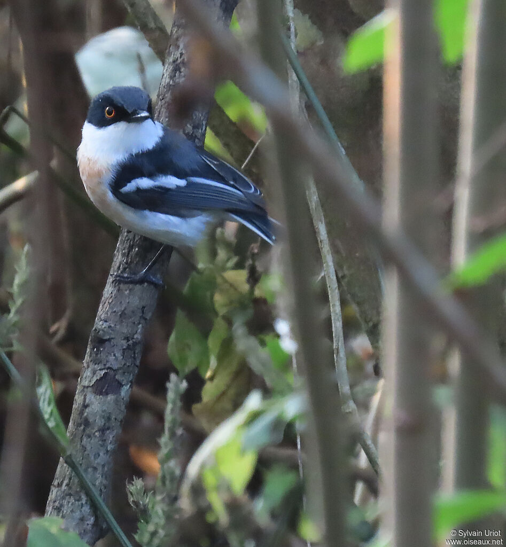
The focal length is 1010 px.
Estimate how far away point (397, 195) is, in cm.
18.0
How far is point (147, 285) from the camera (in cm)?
32.0
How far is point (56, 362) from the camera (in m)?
0.408
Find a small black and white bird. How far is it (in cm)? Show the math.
Position in the image: (159, 176)
Edge pixels: (84, 126), (272, 243)
Apparent size = sqrt((272 - 84)^2 + (243 - 126)^2) = 221 px
True size: about 8.5 cm
Distance from the camera = focal length * true size / apparent size = 1010 * 8.5 / 221 = 38.8 cm
